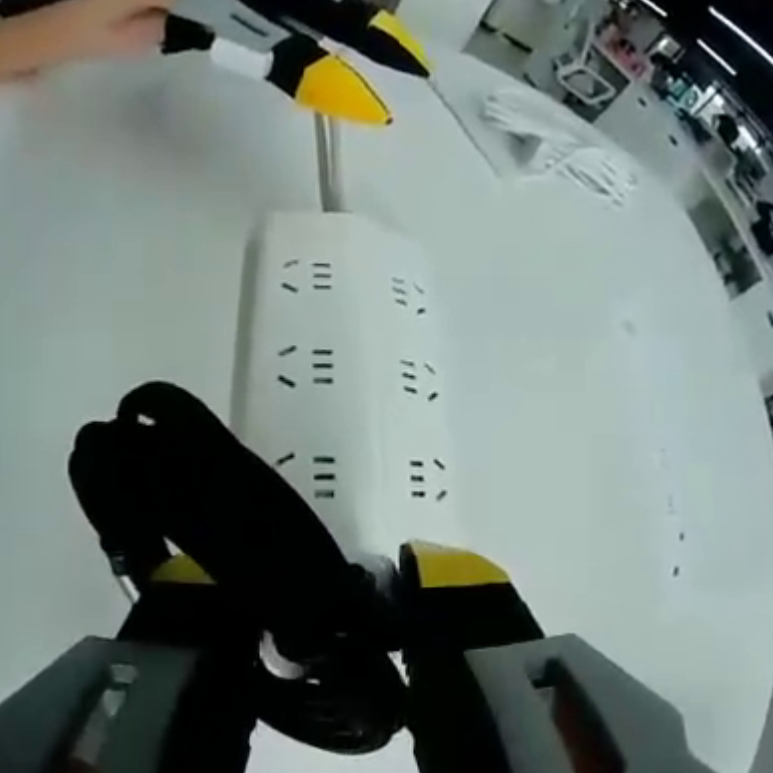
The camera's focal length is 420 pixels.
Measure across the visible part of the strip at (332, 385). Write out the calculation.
True size ≈ 9.4 cm
Opposite edges: (241, 395), (443, 375)
Size in pixels = sqrt((443 - 241)^2 + (395 - 375)^2) = 203 px
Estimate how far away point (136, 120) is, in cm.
23.2
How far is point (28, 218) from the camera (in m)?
0.180
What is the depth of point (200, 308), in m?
0.194
